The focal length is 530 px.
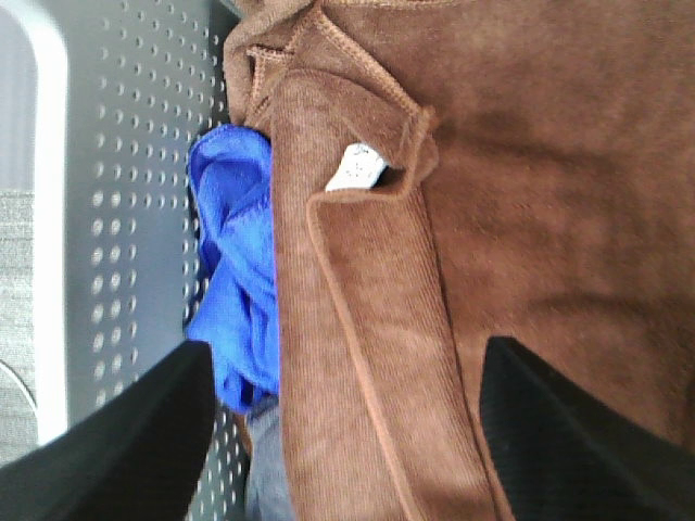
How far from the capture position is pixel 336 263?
222 millimetres

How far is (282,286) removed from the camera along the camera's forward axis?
0.224 m

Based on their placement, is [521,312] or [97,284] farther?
[521,312]

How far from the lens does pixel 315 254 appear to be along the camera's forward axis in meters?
0.222

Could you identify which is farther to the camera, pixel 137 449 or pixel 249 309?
pixel 249 309

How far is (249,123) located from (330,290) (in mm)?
98

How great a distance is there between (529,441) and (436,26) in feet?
0.644

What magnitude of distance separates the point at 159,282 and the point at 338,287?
0.078m

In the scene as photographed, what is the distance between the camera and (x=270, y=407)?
25.1 cm

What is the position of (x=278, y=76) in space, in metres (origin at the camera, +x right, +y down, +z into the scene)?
(-0.032, -0.078, 0.260)

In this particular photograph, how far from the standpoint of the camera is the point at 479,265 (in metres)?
0.224

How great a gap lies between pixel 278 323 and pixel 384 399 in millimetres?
54

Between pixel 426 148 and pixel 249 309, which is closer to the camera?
pixel 426 148

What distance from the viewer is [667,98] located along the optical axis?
208 millimetres

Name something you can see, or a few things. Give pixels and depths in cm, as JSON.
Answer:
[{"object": "blue cloth", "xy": [234, 282], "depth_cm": 25.2}, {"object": "towel", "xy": [434, 217], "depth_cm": 22.5}]

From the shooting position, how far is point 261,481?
9.92 inches

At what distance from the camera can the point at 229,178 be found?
250 millimetres

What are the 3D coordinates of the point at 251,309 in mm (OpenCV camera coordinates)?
(-44, 35, 253)
